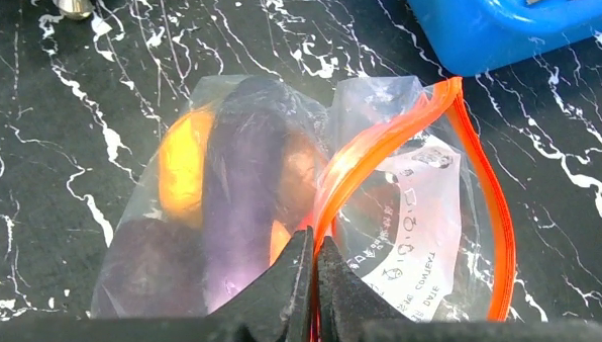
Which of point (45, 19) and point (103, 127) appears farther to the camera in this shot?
point (45, 19)

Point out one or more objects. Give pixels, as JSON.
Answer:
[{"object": "zipper", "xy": [385, 135]}, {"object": "purple eggplant", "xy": [243, 185]}]

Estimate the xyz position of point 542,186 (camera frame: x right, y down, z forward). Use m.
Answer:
(0.216, 0.014, 0.378)

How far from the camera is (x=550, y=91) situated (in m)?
0.410

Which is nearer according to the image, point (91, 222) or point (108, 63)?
point (91, 222)

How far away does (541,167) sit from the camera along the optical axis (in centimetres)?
38.4

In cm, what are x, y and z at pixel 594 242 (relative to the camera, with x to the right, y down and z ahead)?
(25.8, 6.2, 36.6)

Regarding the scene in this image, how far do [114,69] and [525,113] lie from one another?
0.369 meters

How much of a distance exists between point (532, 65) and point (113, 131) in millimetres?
388

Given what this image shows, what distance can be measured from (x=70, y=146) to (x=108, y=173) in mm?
38

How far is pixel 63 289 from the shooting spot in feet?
1.042

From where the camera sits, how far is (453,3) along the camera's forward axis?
1.084ft

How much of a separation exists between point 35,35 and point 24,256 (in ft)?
0.609

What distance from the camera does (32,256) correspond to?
32.3cm

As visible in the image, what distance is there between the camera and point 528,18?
0.277m

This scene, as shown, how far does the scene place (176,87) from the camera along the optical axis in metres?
0.376

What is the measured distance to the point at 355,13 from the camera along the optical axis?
417 millimetres
